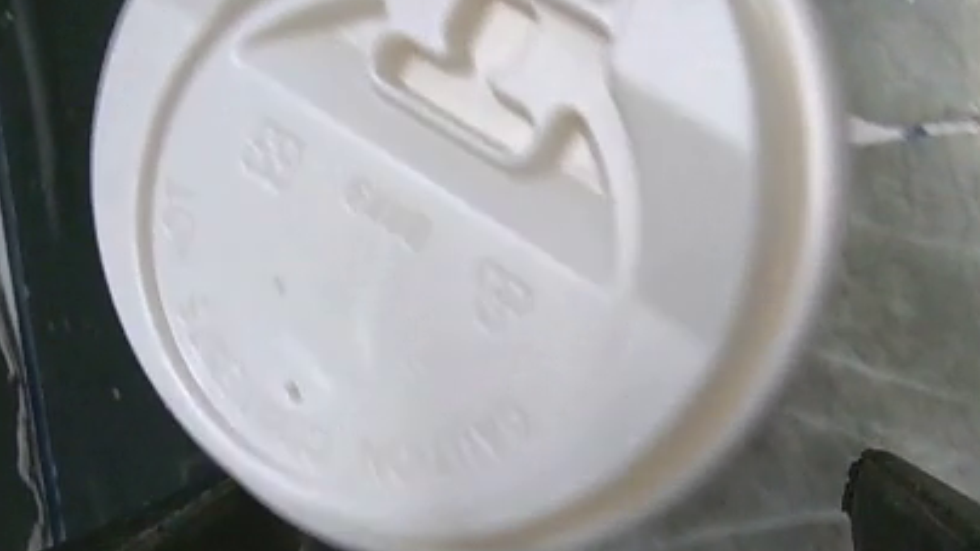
Question: Are the gripper fingertips closer than 1 in to the lid at (469, 151)?
Answer: no

